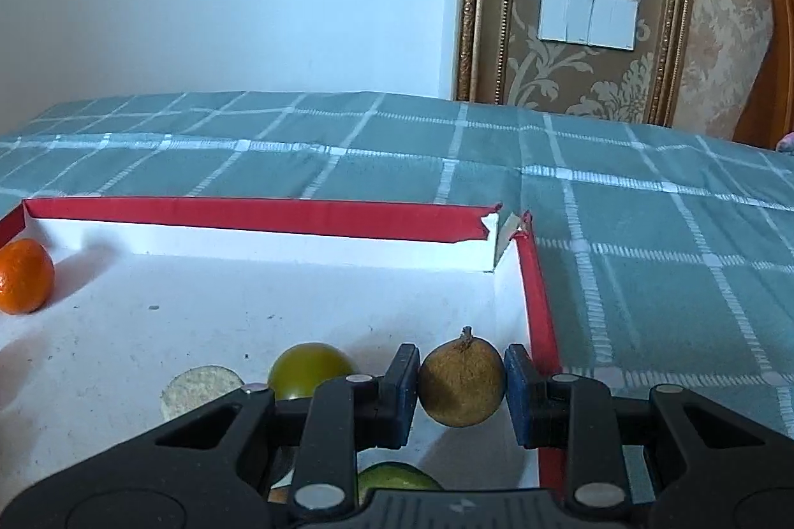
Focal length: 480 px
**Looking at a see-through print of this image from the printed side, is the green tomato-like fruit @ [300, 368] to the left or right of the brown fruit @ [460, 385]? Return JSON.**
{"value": "left"}

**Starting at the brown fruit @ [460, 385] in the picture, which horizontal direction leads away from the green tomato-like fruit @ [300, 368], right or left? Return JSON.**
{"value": "right"}

